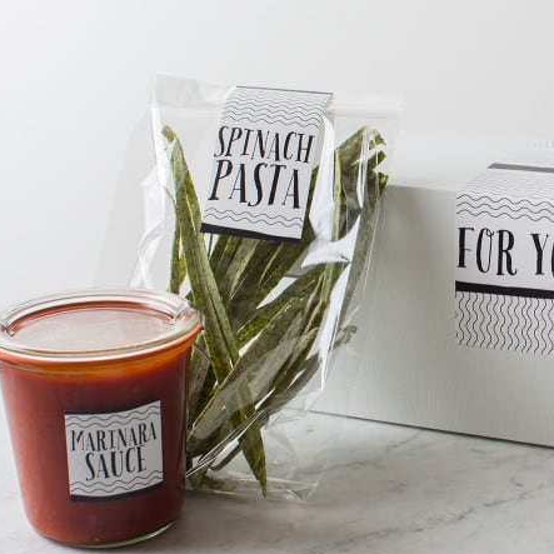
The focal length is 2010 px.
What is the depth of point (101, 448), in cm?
95.3
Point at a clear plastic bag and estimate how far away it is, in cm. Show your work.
Pixel: (263, 287)
Edge pixels: (251, 493), (270, 114)
Apparent size = √((270 - 251)² + (493 - 114)²) = 379 px
True size ≈ 19.9 cm
Depth = focal length · true size / apparent size = 2010 · 19.9 / 379 = 105.5 cm
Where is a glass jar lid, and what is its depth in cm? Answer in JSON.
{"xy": [91, 324], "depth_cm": 98.7}
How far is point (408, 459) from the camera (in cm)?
108.3
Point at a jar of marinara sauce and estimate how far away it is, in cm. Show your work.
Pixel: (95, 410)
Edge pixels: (83, 293), (110, 545)
Apparent size = √((110 - 83)² + (545 - 293)²) = 253 px
True size ≈ 12.2 cm
Depth = focal length · true size / apparent size = 2010 · 12.2 / 253 = 96.9 cm
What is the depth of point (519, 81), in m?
1.423
